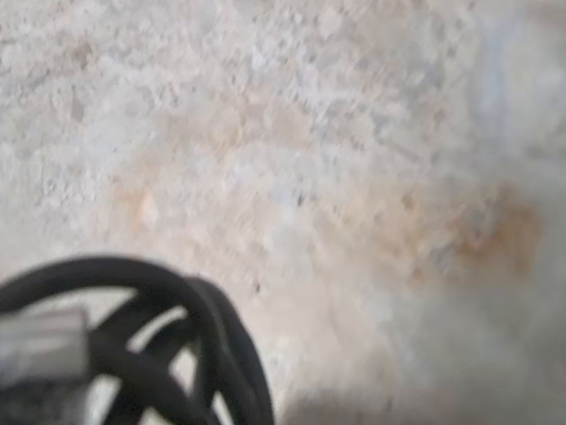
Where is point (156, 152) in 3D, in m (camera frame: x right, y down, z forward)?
(-0.029, -0.013, 0.123)

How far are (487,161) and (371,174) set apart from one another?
20 millimetres

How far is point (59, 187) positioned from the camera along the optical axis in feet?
0.46

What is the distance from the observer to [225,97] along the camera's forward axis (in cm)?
11.3

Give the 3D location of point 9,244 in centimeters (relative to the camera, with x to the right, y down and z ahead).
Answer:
(-7.4, 0.7, 14.8)

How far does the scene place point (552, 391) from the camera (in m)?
0.08

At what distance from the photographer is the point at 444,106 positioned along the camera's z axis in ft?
0.30

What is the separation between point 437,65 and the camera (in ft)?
0.30

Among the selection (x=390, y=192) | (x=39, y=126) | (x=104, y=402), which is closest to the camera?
(x=104, y=402)

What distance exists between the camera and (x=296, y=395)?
105 millimetres

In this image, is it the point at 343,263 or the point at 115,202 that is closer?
the point at 343,263

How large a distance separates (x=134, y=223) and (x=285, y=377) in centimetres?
4.8

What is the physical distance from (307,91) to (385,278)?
3.5 centimetres

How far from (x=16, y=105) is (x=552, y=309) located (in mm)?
137

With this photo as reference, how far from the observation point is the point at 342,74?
0.329 ft

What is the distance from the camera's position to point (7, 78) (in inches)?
5.94
